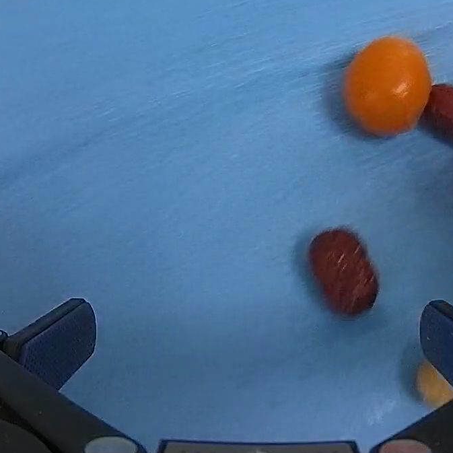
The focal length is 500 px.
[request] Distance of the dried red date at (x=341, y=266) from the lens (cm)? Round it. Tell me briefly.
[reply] Roughly 18 centimetres from the viewpoint.
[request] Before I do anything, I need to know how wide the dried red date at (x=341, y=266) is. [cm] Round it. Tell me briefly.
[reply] 2 centimetres wide.
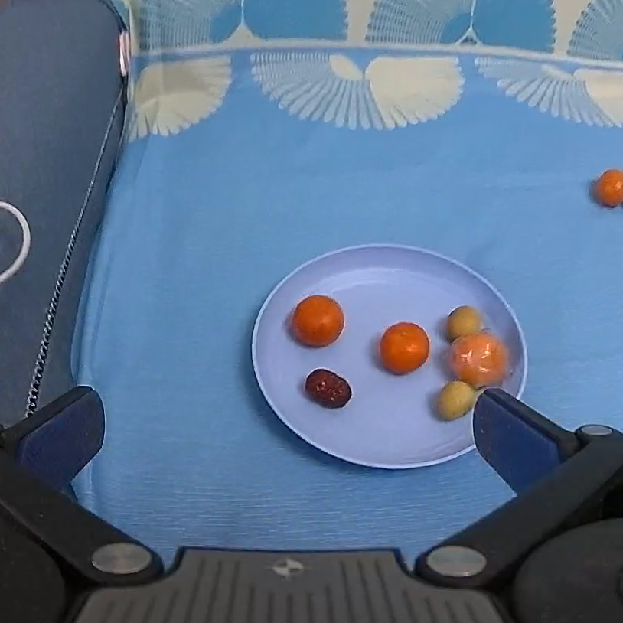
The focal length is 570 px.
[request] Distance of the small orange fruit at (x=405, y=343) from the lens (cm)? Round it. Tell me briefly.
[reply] Roughly 40 centimetres from the viewpoint.
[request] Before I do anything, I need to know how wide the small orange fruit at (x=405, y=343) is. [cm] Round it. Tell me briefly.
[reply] 4 centimetres wide.
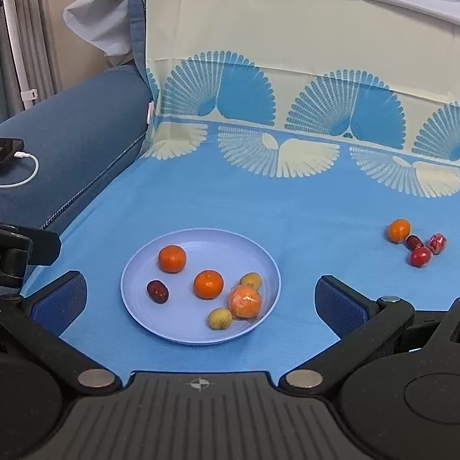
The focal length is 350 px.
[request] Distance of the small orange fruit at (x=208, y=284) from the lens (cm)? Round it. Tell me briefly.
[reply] Roughly 42 centimetres from the viewpoint.
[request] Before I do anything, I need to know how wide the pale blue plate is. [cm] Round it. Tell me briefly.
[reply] 20 centimetres wide.
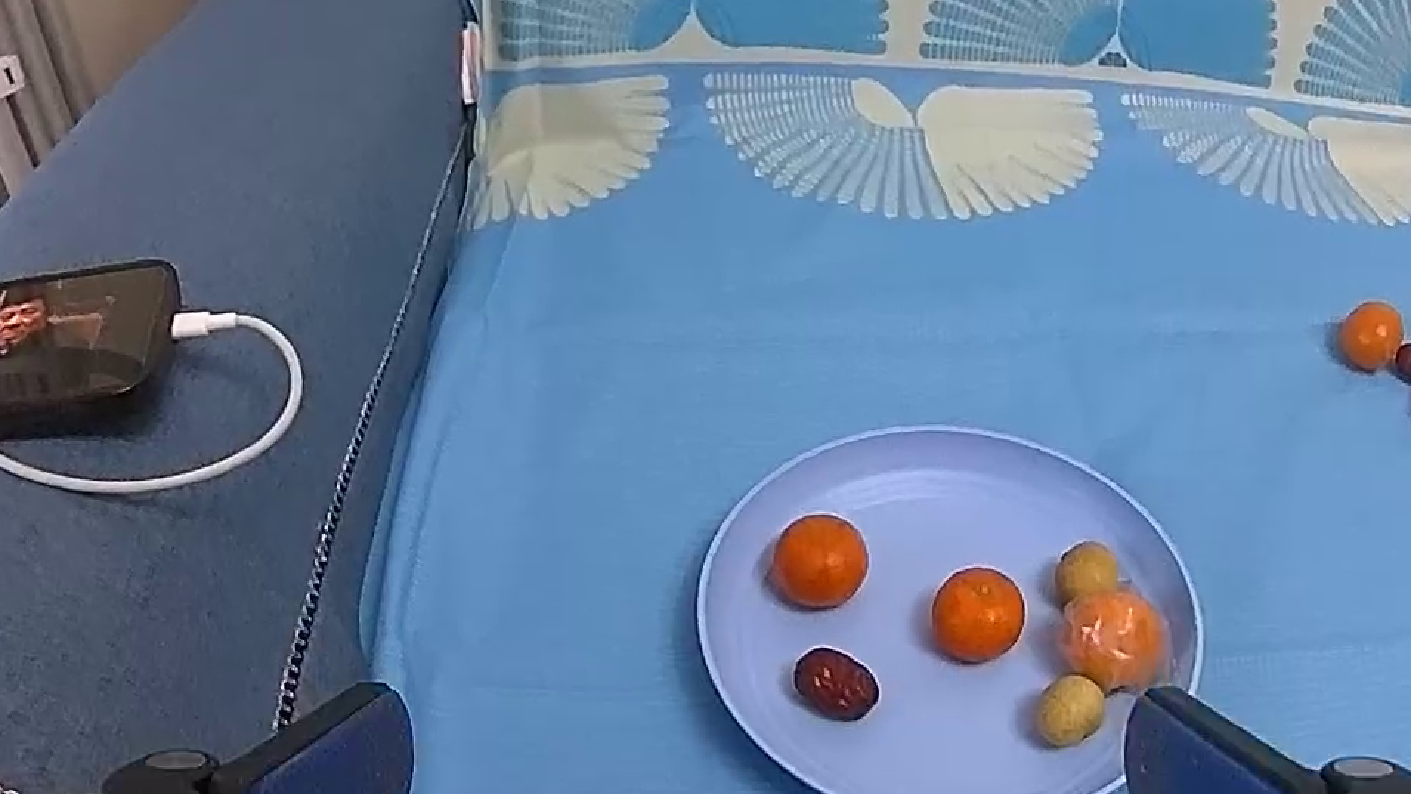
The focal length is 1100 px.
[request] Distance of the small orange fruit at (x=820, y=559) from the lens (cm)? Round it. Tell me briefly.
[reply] Roughly 44 centimetres from the viewpoint.
